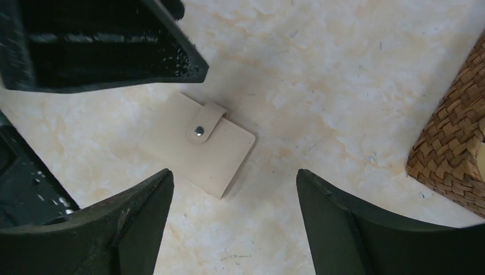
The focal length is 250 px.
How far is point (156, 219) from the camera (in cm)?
11.7
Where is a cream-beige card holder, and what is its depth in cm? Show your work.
Pixel: (199, 144)
Edge pixels: (157, 117), (239, 166)
Apparent size = √((239 - 157)² + (166 - 117)²) = 96 px
Physical size ≈ 10.3 cm
Depth = focal length · physical size / apparent size = 250 · 10.3 / 96 = 26.8 cm
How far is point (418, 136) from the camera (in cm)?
24.3
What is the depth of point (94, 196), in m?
0.283
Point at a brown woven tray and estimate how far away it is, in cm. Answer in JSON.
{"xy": [441, 161], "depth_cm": 19.3}
